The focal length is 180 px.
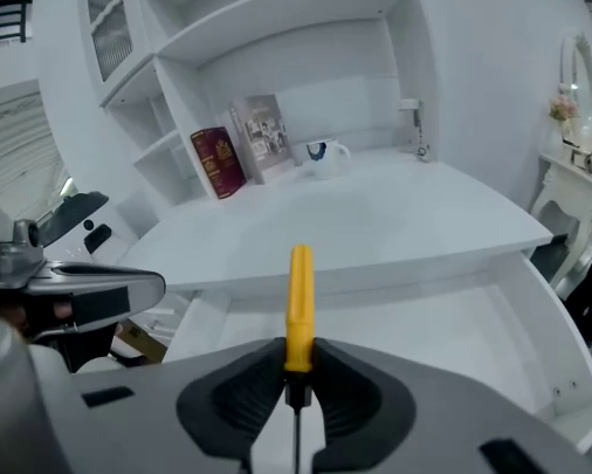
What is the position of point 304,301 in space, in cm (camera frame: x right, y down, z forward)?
(0.6, 4.5, 11.7)

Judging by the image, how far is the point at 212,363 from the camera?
0.063 m

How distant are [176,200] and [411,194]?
2.797 ft

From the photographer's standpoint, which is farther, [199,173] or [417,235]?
[199,173]

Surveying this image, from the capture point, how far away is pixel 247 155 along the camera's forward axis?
1.762 ft

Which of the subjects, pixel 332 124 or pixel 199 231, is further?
pixel 332 124

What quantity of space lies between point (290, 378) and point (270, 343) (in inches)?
1.06

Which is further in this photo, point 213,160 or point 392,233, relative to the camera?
point 213,160

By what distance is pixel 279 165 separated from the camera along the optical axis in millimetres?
611

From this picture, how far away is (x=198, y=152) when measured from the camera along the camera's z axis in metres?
0.490

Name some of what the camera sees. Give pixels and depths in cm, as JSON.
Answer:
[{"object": "screwdriver", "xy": [298, 303], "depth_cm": 11.6}]

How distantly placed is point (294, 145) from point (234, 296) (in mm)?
584

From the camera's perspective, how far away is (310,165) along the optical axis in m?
0.602

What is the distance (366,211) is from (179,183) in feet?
2.718

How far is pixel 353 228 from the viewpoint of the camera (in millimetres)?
241

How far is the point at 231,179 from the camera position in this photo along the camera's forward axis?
0.586 m

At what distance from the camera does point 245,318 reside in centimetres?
31.0

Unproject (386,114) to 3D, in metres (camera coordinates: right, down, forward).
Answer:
(0.335, -0.469, 0.553)
